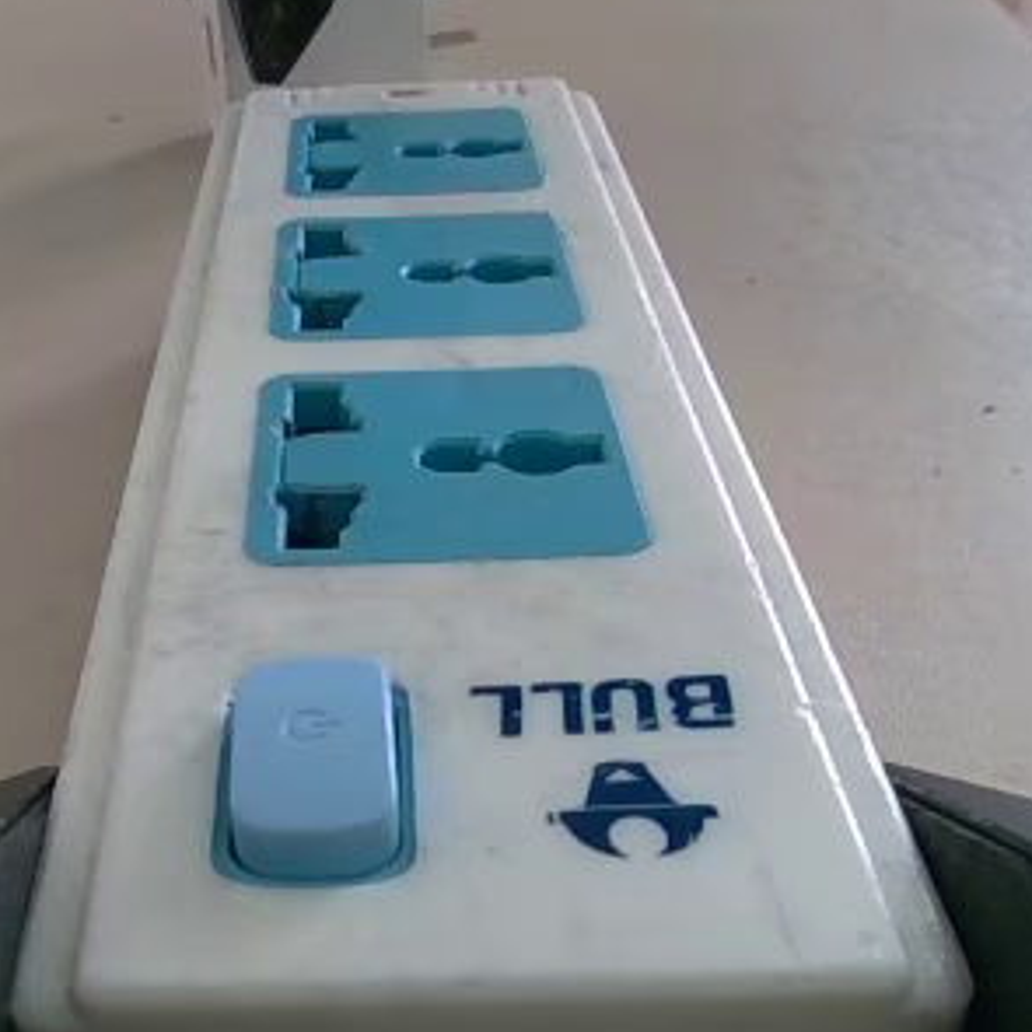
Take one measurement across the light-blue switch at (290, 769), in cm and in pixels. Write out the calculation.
Real span ~ 1.1 cm
Edges: (225, 769), (400, 769)
Apparent span = 400 - 225 = 175 px
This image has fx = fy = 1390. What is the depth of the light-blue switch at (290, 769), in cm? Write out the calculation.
Depth = focal length * real span / apparent span = 1390 * 1.1 / 175 = 8.7 cm
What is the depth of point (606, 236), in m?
0.16
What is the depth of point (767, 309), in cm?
21.5
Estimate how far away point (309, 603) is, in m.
0.10
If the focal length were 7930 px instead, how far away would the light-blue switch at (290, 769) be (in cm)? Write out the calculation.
Depth = focal length * real span / apparent span = 7930 * 1.1 / 175 = 49.8 cm
